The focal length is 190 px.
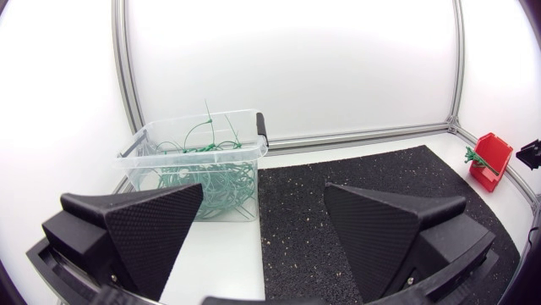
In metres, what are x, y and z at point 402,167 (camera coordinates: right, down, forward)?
(0.392, 0.081, 0.428)

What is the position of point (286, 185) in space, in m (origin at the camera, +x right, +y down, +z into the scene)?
(0.054, 0.109, 0.429)

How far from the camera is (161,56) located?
1.513 feet

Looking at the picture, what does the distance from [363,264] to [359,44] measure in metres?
0.60

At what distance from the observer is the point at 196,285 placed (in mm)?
227

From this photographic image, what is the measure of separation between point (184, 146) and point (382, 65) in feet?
2.10

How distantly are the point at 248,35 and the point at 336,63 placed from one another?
26.4 centimetres

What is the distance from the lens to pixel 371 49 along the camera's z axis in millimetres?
489

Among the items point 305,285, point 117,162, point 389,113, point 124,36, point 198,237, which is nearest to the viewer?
point 305,285

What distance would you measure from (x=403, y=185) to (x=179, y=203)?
49.1 centimetres

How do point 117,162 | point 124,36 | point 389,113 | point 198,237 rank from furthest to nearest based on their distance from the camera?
point 389,113 > point 124,36 > point 198,237 > point 117,162

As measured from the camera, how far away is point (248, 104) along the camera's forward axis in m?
0.55

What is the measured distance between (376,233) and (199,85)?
1.769ft

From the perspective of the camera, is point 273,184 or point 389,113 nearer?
point 273,184

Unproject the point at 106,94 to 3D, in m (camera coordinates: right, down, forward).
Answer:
(-0.427, -0.120, 0.384)

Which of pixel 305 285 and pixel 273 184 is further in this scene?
pixel 273 184

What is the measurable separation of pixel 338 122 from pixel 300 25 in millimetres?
326

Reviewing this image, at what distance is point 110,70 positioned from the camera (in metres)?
0.39

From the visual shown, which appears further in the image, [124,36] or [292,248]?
[124,36]

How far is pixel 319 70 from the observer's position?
1.693 ft

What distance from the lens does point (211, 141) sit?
43.0 cm

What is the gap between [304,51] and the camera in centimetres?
48.9

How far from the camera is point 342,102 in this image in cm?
56.5
